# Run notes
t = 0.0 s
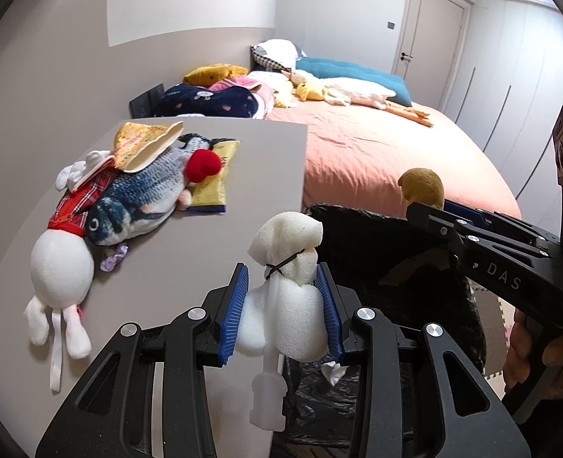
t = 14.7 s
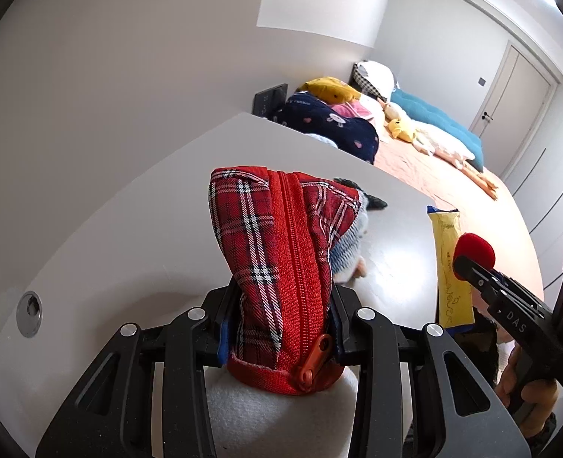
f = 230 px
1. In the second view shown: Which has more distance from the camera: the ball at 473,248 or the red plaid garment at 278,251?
the ball
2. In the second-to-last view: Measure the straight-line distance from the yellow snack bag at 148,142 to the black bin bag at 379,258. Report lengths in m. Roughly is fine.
0.45 metres or so.
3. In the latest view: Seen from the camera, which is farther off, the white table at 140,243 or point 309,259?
That would be the white table at 140,243.
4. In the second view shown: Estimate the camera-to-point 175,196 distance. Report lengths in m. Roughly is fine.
Maybe 0.31 metres.
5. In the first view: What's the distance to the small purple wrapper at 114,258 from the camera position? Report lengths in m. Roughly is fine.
0.19 metres from the camera.
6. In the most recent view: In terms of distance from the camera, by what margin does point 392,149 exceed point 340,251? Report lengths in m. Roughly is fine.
My estimate is 0.92 metres.
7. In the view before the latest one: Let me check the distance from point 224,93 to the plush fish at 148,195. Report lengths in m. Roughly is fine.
Looks like 0.49 metres.
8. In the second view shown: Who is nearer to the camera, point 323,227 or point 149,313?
The nearer one is point 323,227.
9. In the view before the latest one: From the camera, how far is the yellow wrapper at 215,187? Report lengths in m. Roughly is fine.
The depth is 0.27 metres.
